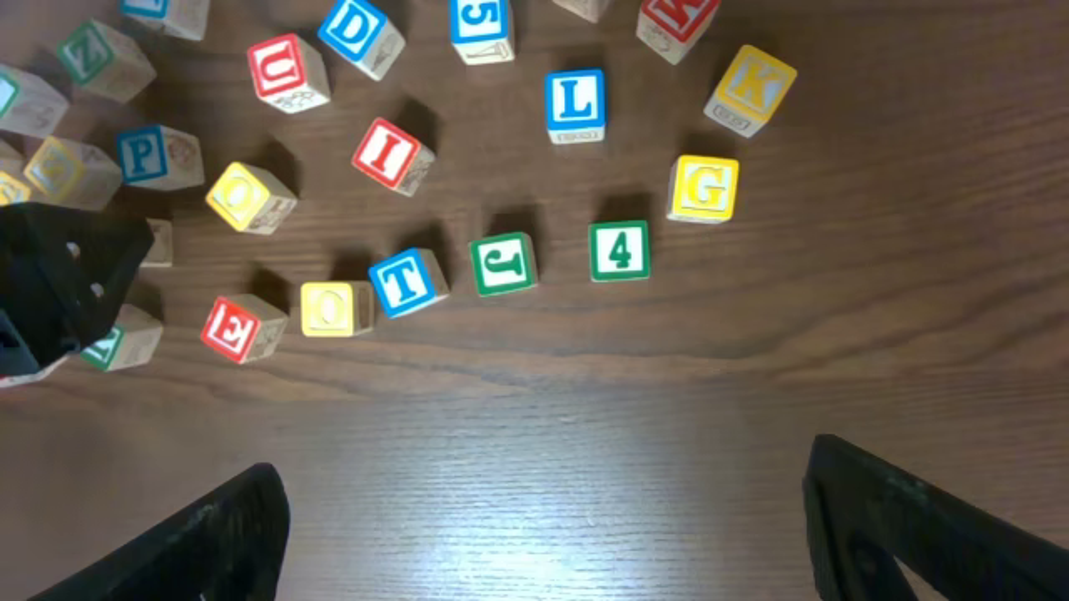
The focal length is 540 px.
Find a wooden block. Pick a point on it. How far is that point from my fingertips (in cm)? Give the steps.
Where the fingertips would meet: at (527, 496), depth ≈ 9.5 cm
Wooden block: at (109, 67), depth ≈ 31.3 cm
Forward = object depth − fingertip depth = 31.3 − 9.5 = 21.8 cm
Right of the fingertips ≈ -24.4 cm
Down from the fingertips ≈ -16.9 cm
Total distance = √(forward² + right² + down²) = √(21.8² + (-24.4)² + (-16.9)²) = 36.8 cm
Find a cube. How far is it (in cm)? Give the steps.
Location: (288, 67)
Edges: (255, 84), (322, 64)
Size in the image = √((322 − 255)² + (84 − 64)²) = 70 px
Real size ≈ 3.9 cm
Depth = focal length × real size / size in the image = 540 × 3.9 / 70 = 30.1 cm
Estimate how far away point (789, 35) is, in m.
0.29
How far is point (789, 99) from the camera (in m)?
0.30
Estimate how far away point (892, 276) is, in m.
0.29
